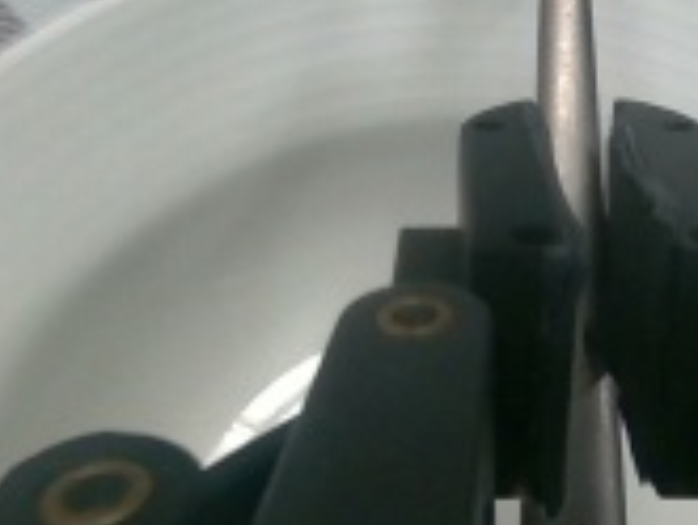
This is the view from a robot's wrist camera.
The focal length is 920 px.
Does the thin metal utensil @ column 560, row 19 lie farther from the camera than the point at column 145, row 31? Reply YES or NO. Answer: NO
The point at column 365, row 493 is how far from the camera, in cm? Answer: Around 6.2cm
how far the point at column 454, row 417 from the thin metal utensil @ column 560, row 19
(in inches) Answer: Around 2.5in
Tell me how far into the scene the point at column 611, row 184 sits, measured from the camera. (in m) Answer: Around 0.102m
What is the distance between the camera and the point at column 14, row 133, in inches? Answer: Around 5.4in
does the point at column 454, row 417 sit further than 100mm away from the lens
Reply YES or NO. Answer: NO
